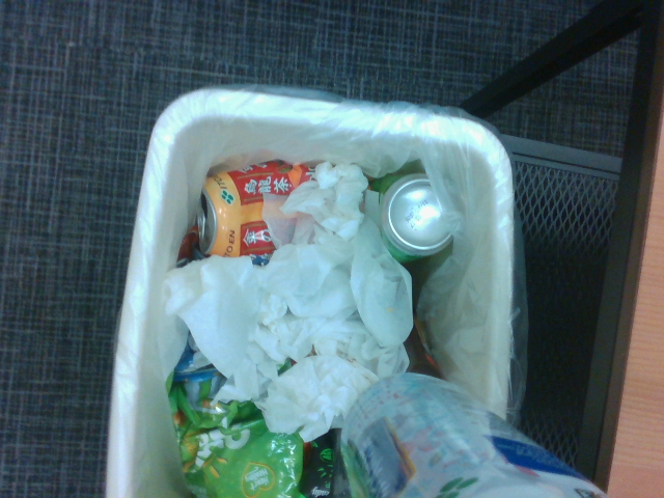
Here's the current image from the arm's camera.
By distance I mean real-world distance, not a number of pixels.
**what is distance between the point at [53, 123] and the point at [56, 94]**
~3.5cm

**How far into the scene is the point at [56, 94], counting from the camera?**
~75.7cm

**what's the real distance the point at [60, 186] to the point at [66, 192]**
~1.0cm

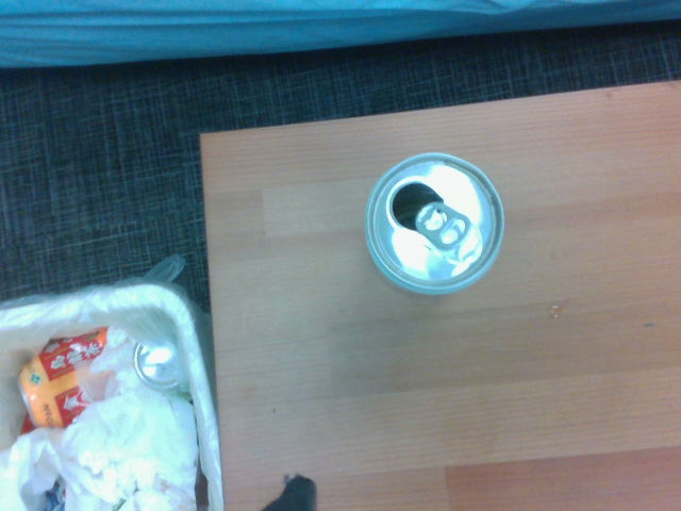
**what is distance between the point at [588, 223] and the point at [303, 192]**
~17.7cm

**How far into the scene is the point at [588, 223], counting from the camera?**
~39.7cm

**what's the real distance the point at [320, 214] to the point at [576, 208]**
~15.8cm

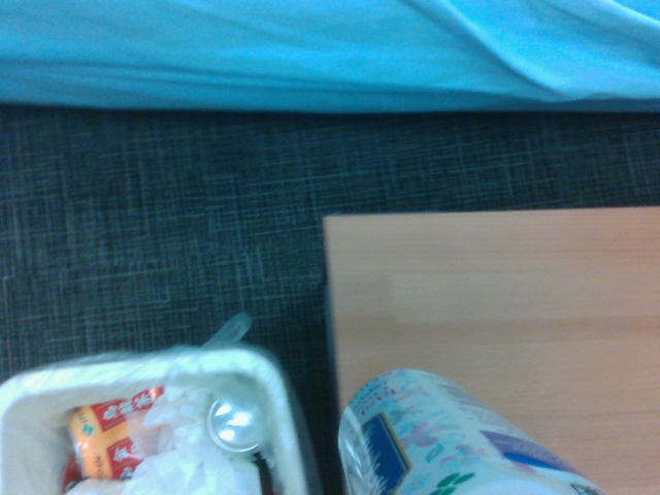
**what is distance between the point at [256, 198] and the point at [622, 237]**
~56.3cm

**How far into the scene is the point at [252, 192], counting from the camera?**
~87.2cm

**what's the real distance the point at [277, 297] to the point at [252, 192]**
~15.2cm

